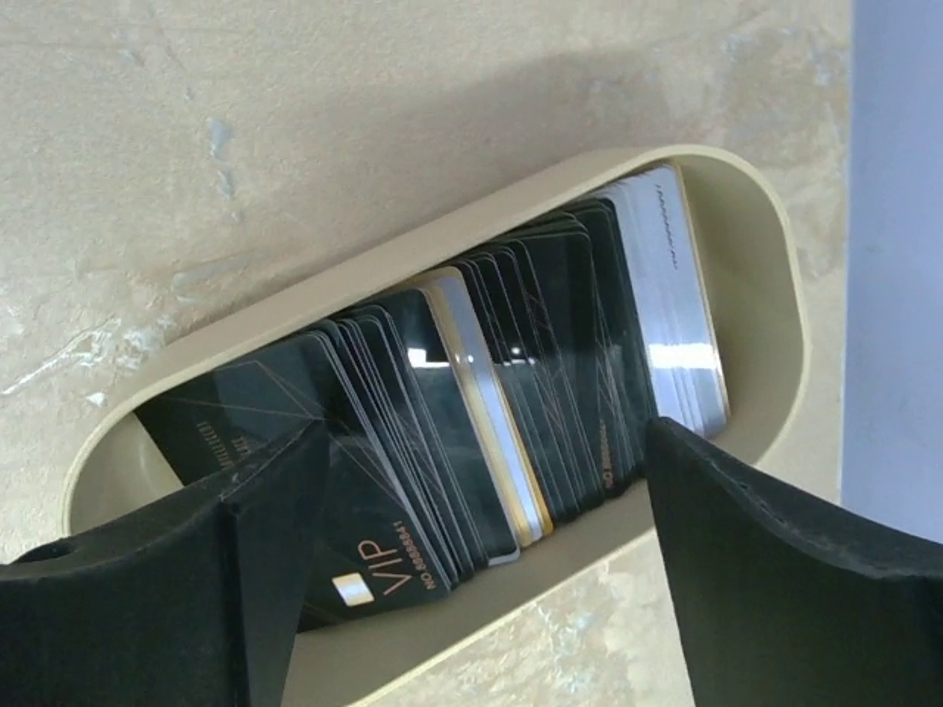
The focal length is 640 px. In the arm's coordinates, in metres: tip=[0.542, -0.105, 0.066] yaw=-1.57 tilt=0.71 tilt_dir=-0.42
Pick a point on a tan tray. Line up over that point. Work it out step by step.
Tan tray: at (361, 656)
Going straight down, the gripper lands at: (468, 411)
Gap right in the image: about -0.030 m
Gap up in the image: about -0.066 m
Image right, in the arm's axes = (cos(yaw), sin(yaw)) = (cos(-1.57), sin(-1.57)) = (0.001, -1.000)
Image up, in the arm's axes = (-sin(yaw), cos(yaw)) = (1.000, 0.001)
Move = gap right * image right + gap up * image up = -0.030 * (0.001, -1.000) + (-0.066) * (1.000, 0.001) = (-0.066, 0.030) m
Goal = tip + move = (0.542, -0.105) + (-0.066, 0.030) = (0.476, -0.075) m
Distance to move = sqrt((-0.066)^2 + 0.030^2) = 0.072 m
Already lined up (within 0.02 m)? 0.072 >= 0.02, so no
